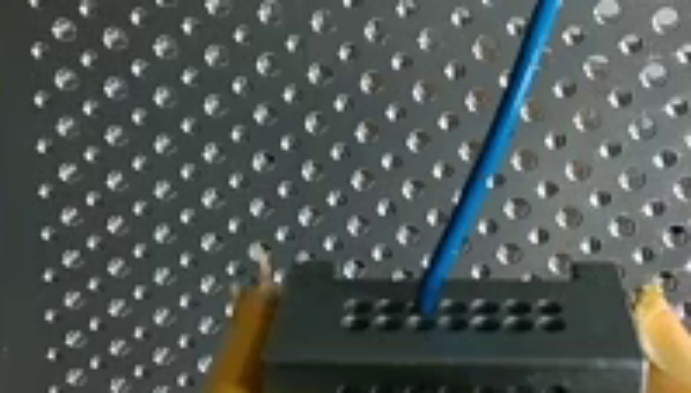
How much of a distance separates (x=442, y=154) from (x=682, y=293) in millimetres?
106

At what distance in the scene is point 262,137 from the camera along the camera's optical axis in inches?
16.01

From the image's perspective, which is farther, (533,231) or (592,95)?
(533,231)

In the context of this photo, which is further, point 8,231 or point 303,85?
point 8,231

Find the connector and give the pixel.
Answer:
(453, 325)

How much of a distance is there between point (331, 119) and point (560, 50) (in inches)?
3.56

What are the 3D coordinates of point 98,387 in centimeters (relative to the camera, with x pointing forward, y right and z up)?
(48.0, -10.9, -8.5)

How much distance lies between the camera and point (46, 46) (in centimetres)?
41.4

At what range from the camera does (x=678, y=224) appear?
0.38 m

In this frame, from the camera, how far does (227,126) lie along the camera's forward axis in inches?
16.08

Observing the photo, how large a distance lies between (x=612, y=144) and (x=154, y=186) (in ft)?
0.60

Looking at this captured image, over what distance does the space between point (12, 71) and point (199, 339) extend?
0.13 metres

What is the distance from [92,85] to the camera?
1.362 feet

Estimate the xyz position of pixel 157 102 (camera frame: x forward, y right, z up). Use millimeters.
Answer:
(412, -72, 36)

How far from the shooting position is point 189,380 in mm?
469

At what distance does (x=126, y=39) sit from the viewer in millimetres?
405

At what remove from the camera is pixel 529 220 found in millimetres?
394

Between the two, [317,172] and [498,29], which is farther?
[317,172]
